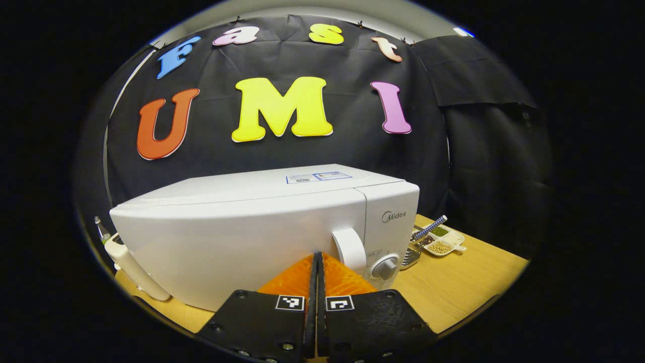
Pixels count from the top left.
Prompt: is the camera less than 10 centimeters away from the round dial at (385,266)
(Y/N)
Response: N

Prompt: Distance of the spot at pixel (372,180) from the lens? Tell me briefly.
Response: Estimated at 18.3 centimeters.

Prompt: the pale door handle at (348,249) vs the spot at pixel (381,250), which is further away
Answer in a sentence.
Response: The spot at pixel (381,250) sits farther back.

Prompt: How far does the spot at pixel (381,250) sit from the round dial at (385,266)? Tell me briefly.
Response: Around 2.7 centimeters.

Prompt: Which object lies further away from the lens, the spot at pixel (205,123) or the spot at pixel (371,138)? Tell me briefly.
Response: the spot at pixel (371,138)

